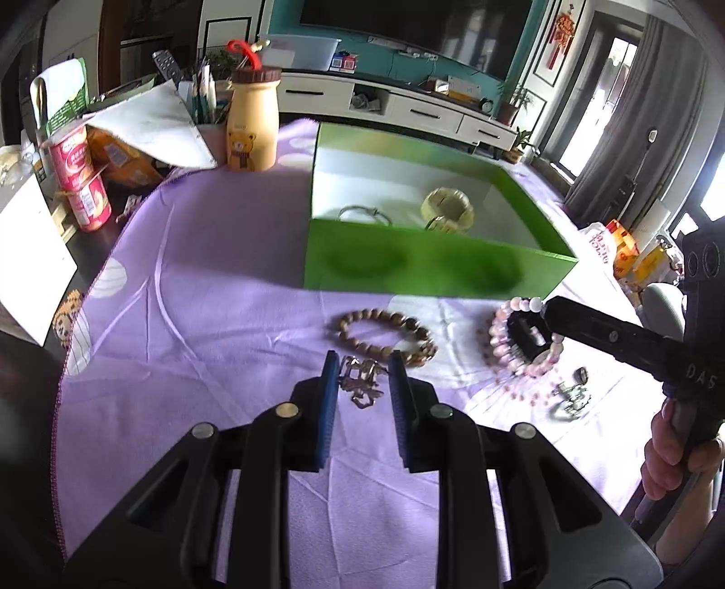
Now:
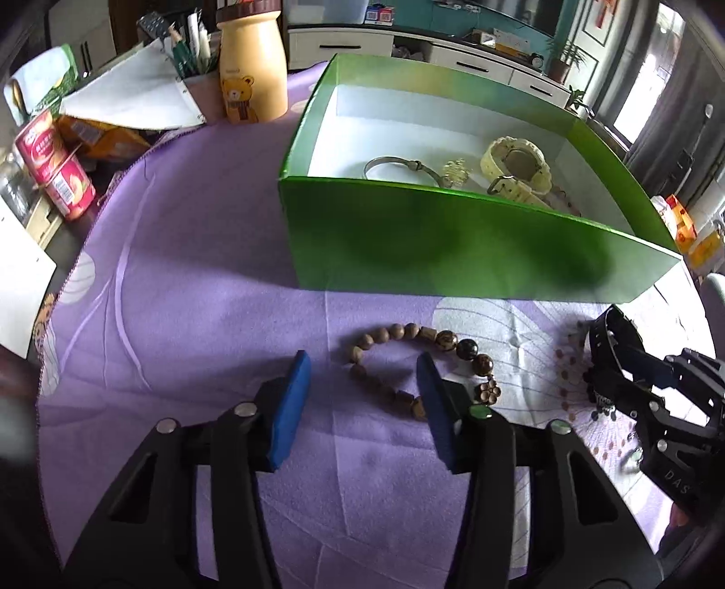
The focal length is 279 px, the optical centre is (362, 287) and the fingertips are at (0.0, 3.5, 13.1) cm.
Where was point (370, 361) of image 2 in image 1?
[351, 330]
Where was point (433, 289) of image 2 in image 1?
[388, 289]
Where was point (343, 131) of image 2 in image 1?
[321, 184]
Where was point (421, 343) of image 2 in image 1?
[382, 320]
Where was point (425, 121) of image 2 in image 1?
[380, 176]
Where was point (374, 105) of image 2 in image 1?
[343, 164]
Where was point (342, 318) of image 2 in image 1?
[332, 306]
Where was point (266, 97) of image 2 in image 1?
[263, 151]
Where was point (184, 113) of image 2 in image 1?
[198, 155]
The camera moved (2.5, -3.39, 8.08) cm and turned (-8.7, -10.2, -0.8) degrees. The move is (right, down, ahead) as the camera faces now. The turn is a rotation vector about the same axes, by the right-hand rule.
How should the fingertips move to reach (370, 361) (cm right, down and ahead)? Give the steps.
In image 1: (351, 330)
Lens distortion: small
Corrected for the turn = (351, 330) rotated by (8.7, 10.2, 0.8) degrees = (401, 288)
Shift in y = 288 − 361 = -73 px
Pixels from centre = 288 − 287 = 1 px
Depth = (focal length × move down − pixels from centre × move ahead) ÷ shift = (279 × (-3.39) − 1 × 8.08) ÷ (-73) = (-945.81 − 8.08) ÷ (-73) = -953.89 ÷ (-73) = 13.1 cm
Right of the camera = (x − centre x) × depth ÷ focal length = (370 − 362) × 13.1 ÷ 279 = 0.4 cm
Down from the camera = (y − centre y) × depth ÷ focal length = (361 − 287) × 13.1 ÷ 279 = 3.5 cm
From the fingertips = (right, down, depth) − fingertips = (0.4, 3.5, 13.1) − (0.0, 3.5, 13.1) = (0.4, 0.0, 0.0) cm
Would closing now pinch that exact spot? yes
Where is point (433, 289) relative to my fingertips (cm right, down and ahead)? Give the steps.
In image 1: (388, 289)
Lens distortion: small
Corrected for the turn = (388, 289) rotated by (8.7, 10.2, 0.8) degrees = (440, 246)
Shift in y = 246 − 289 = -43 px
Pixels from centre = 246 − 287 = -41 px
Depth = (focal length × move down − pixels from centre × move ahead) ÷ shift = (279 × (-3.39) − (-41) × 8.08) ÷ (-43) = (-945.81 − (-331.28)) ÷ (-43) = -614.53 ÷ (-43) = 14.3 cm
Right of the camera = (x − centre x) × depth ÷ focal length = (433 − 362) × 14.3 ÷ 279 = 3.6 cm
Down from the camera = (y − centre y) × depth ÷ focal length = (289 − 287) × 14.3 ÷ 279 = 0.1 cm
From the fingertips = (right, down, depth) − fingertips = (3.6, 0.1, 14.3) − (0.0, 3.5, 13.1) = (3.6, -3.4, 1.2) cm
Would closing now pinch that exact spot? no
